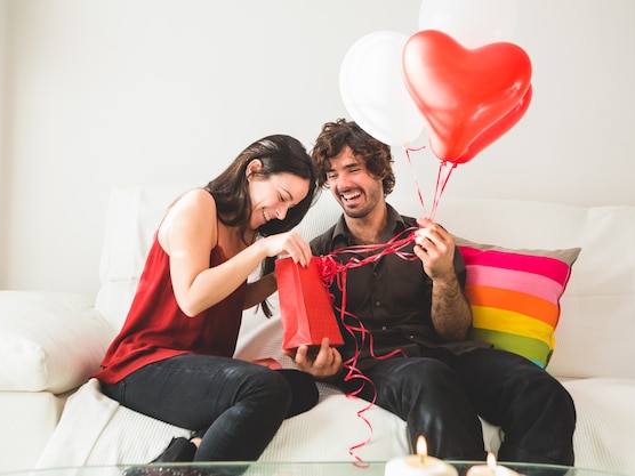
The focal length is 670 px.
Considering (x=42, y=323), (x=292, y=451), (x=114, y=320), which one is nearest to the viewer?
(x=292, y=451)

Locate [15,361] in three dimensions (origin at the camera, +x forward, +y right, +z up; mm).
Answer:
(1498, -675, -276)

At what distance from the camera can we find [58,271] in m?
2.48

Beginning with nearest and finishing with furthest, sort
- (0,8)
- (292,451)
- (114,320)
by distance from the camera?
(292,451)
(114,320)
(0,8)

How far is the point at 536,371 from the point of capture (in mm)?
1556

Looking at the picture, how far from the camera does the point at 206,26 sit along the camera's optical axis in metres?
2.46

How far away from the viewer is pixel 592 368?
1943mm

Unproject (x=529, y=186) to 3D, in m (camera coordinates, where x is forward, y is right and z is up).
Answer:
(2.46, 0.79, 0.19)

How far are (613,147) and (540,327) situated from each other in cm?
100

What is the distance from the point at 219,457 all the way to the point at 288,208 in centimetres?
70

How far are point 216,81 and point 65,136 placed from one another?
59cm

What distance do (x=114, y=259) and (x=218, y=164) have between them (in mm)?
564

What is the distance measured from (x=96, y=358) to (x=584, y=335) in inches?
54.9

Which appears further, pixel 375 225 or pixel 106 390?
pixel 375 225

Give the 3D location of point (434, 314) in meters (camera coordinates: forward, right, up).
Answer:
(1.80, 0.32, -0.21)

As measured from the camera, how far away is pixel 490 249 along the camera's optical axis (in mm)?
1948

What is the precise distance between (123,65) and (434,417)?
68.9 inches

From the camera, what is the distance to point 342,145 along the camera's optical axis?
199 centimetres

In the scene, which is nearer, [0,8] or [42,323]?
[42,323]

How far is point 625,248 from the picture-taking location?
6.78 ft

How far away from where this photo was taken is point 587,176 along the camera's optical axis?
2456 mm

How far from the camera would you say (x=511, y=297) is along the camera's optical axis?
6.00 ft
